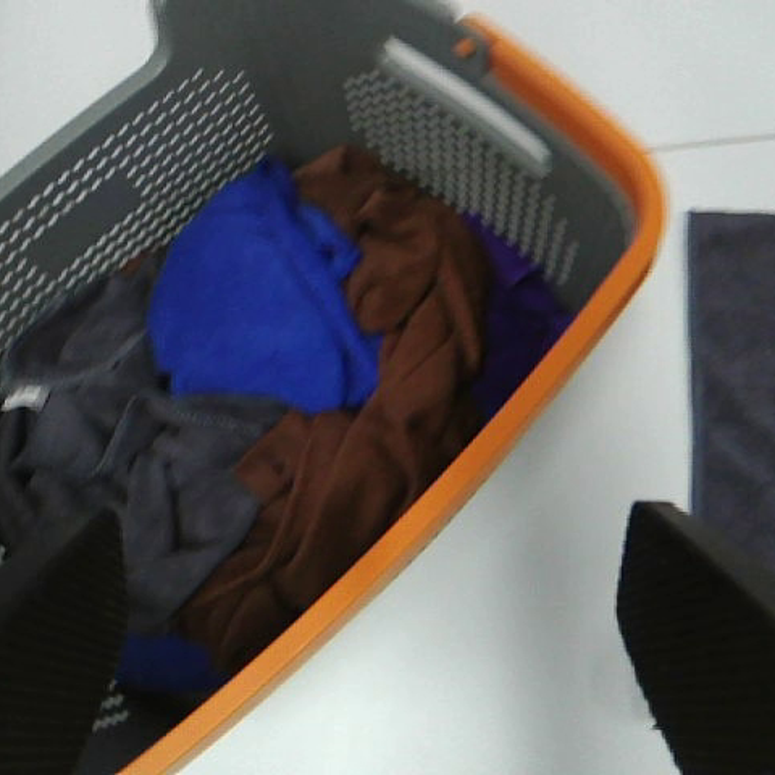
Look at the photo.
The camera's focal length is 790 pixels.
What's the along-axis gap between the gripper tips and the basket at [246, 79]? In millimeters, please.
385mm.

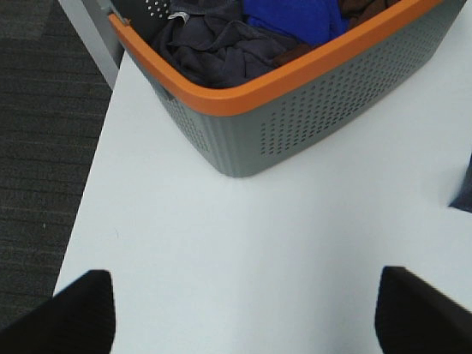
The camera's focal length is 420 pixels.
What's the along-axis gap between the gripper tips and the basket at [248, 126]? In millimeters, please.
267mm.

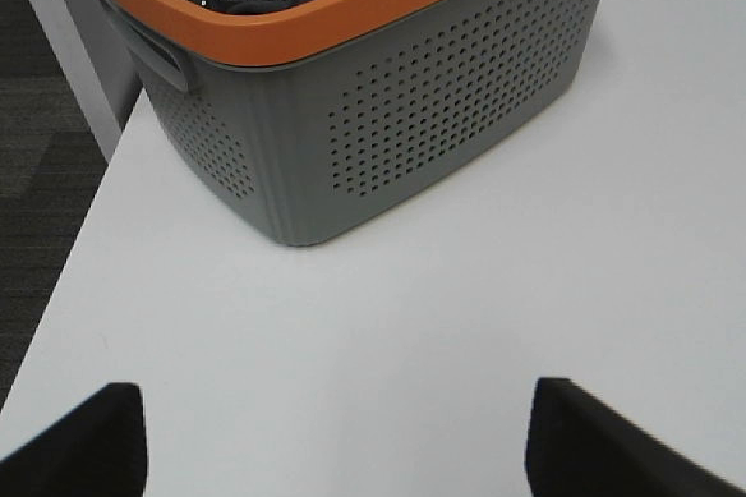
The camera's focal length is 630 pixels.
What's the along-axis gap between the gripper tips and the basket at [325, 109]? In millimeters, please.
278mm.

